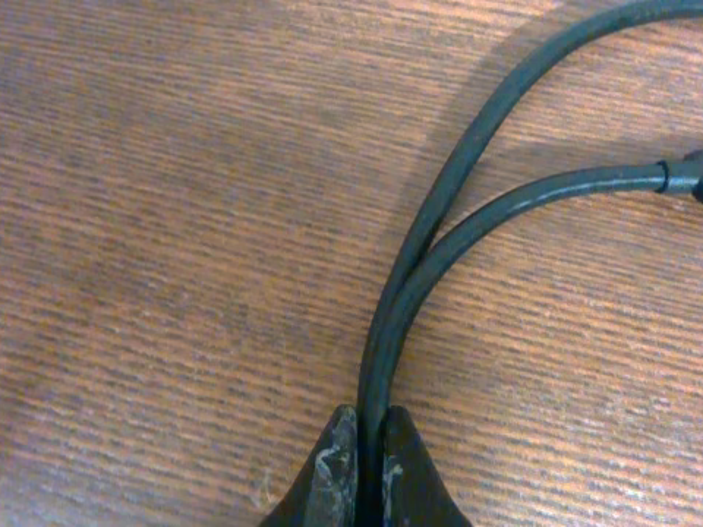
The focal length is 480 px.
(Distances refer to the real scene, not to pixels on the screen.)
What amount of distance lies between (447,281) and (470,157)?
0.028 m

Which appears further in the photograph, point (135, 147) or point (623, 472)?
point (135, 147)

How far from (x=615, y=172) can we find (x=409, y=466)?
0.076 meters

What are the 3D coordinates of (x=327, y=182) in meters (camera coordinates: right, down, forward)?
(-0.005, -0.019, 0.110)

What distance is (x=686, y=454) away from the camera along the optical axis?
94mm

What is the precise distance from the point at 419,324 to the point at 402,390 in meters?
0.015

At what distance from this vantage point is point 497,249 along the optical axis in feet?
0.343

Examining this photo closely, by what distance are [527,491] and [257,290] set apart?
0.071 m

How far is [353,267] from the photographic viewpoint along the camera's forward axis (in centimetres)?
10.6

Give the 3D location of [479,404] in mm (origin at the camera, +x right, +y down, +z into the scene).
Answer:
(27, 30, 99)

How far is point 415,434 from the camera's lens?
7.9 centimetres

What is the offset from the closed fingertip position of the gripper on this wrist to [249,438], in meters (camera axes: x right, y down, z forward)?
(-0.026, 0.003, 0.007)

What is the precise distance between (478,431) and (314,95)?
0.278ft

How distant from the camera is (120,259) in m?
0.111

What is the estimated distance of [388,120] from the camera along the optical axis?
111mm

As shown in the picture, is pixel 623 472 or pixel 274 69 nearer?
pixel 623 472

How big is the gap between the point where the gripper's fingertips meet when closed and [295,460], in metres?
0.019

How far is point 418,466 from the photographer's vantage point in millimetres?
68

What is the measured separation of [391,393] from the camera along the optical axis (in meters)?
0.101

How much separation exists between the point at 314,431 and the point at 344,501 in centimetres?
4.1

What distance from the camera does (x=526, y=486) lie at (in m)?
0.096

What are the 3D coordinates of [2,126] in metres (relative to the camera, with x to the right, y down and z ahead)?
(-0.084, -0.033, 0.119)

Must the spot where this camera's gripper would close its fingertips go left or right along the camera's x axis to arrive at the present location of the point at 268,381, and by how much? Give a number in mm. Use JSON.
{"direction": "left", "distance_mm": 23}

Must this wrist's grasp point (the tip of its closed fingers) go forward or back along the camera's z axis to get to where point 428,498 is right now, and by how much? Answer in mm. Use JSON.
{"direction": "back", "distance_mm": 35}

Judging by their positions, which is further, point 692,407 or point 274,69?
point 274,69
